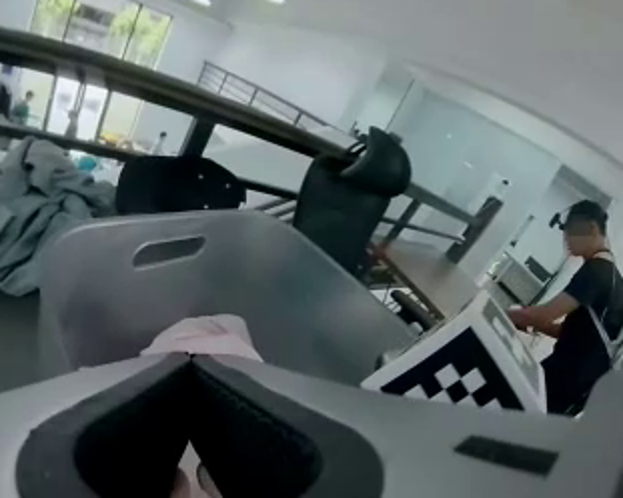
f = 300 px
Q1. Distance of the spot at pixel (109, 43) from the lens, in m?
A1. 4.30

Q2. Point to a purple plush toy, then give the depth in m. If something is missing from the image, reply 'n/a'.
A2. n/a

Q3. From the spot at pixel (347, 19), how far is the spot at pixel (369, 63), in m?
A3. 0.83

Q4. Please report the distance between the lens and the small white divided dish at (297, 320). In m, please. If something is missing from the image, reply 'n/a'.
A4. n/a

